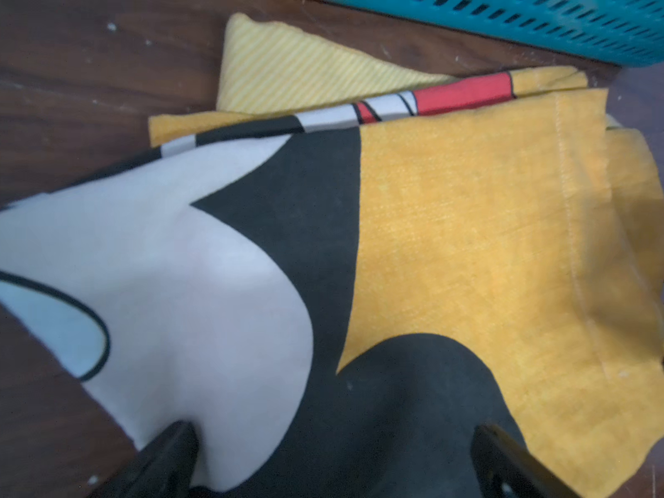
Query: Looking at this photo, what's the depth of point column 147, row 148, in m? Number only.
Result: 0.092
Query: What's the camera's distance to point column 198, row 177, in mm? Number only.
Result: 90
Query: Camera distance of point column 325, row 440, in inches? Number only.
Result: 4.0
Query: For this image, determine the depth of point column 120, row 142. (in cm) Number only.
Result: 9.0
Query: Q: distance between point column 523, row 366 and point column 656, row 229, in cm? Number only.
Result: 13.3
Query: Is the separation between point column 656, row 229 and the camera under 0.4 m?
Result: yes
